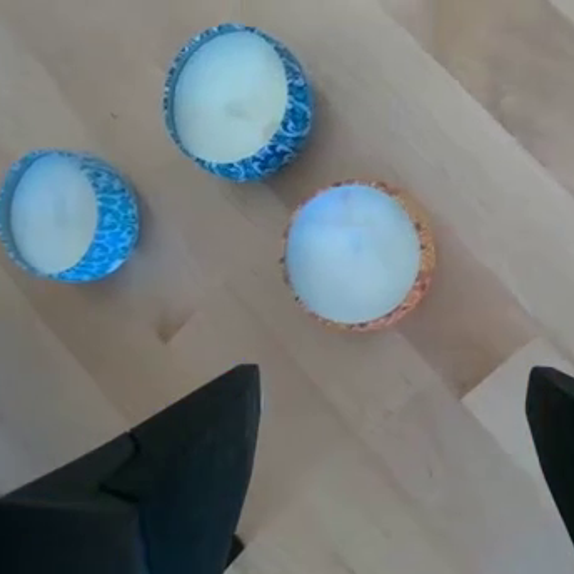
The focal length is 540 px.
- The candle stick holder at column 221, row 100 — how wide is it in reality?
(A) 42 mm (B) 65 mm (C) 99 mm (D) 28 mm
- (B) 65 mm
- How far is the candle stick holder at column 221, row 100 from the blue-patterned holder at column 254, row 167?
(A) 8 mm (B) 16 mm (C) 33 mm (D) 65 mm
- (C) 33 mm
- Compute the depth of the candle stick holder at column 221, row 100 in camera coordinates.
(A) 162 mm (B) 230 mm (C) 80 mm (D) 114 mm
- (B) 230 mm
